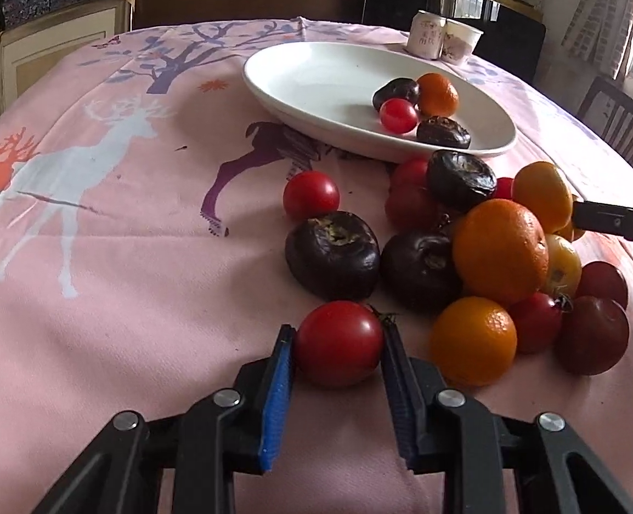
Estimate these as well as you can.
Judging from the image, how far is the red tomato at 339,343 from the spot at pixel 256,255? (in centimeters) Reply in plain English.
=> Somewhere around 7.4 cm.
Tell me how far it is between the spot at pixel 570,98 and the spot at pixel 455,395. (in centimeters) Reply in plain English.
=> About 180.0 cm, straight-line.
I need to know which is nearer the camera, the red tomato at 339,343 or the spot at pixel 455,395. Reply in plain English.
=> The spot at pixel 455,395 is closer.
